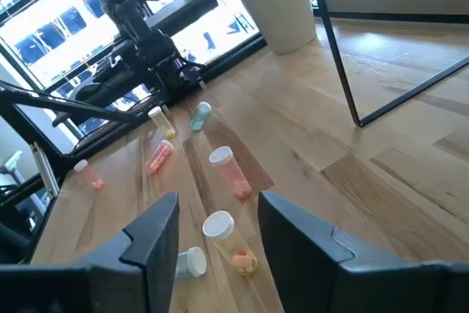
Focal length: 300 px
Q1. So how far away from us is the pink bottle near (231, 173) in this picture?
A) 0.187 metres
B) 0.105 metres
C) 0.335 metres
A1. C) 0.335 metres

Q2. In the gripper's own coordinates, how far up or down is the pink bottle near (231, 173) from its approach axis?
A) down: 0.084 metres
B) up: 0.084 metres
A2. A) down: 0.084 metres

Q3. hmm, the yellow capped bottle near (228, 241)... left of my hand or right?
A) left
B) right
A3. B) right

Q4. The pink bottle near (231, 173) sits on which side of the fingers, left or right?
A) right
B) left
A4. A) right

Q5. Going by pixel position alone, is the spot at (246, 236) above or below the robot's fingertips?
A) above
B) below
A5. B) below

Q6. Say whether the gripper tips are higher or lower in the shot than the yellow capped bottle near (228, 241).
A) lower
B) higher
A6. B) higher

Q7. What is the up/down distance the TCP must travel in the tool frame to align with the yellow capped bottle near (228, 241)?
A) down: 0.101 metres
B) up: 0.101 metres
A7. A) down: 0.101 metres

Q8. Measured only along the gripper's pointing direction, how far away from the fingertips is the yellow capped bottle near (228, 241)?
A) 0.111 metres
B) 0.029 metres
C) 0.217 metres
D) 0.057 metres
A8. A) 0.111 metres

